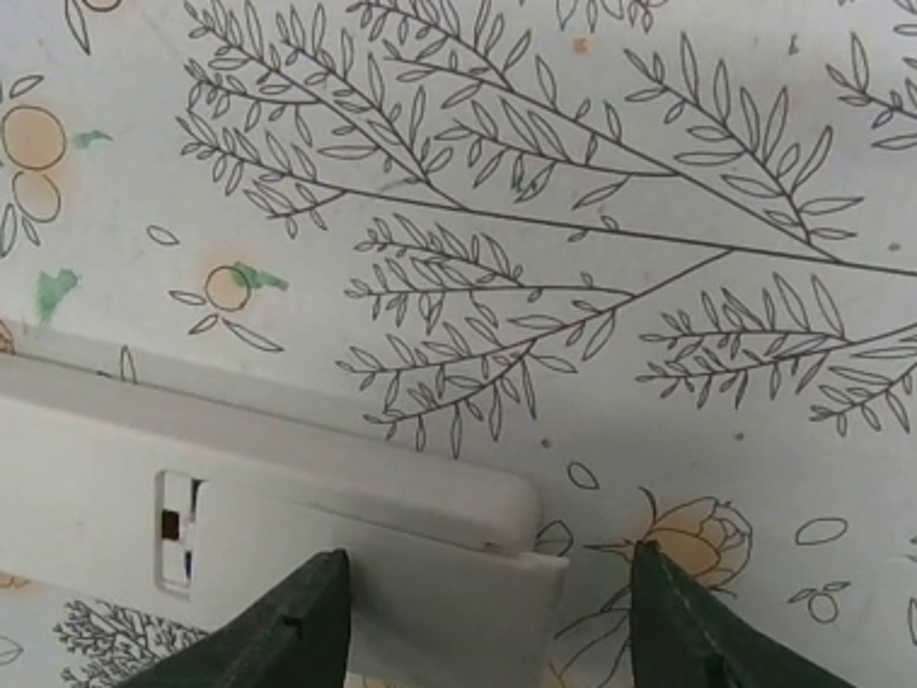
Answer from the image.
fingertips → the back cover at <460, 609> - 7 mm
